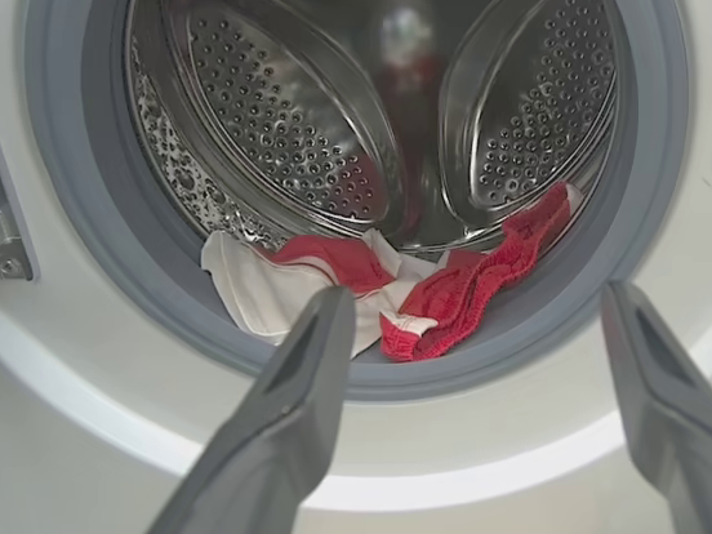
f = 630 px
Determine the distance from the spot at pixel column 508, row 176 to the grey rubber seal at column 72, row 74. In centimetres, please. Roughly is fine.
43 cm
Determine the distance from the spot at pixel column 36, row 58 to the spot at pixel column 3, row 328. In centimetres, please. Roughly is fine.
16 cm
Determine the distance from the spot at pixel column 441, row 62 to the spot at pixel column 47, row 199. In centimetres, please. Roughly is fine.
38 cm
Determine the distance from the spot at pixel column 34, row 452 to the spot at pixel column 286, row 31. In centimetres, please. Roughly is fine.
39 cm
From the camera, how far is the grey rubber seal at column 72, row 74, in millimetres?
321 mm
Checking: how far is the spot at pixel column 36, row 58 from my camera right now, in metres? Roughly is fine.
0.32 m
